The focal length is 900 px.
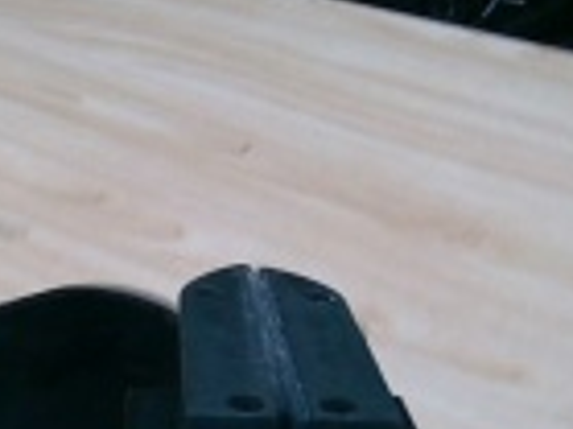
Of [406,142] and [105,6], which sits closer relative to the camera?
[406,142]

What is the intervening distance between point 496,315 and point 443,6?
1276 mm

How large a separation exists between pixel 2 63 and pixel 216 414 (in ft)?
1.405

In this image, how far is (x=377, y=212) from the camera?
0.360m

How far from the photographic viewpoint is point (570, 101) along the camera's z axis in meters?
0.440

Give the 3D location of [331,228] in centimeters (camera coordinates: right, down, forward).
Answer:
(1.7, 0.6, 35.1)

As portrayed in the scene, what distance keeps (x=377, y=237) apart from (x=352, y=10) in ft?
0.723

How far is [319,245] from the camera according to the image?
342 millimetres

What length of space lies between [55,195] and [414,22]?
240 millimetres

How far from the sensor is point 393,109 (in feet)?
1.415

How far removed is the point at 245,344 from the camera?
0.094 m

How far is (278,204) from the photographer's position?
14.35 inches

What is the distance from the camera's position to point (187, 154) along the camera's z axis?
39.6cm

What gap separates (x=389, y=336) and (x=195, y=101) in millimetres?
184

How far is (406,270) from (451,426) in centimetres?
7.7

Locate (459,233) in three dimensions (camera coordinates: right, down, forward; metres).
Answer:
(0.064, 0.008, 0.351)

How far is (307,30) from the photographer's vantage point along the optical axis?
504 mm

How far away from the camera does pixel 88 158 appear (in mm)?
392

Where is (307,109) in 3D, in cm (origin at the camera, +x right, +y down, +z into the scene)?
(0.8, -4.8, 43.0)
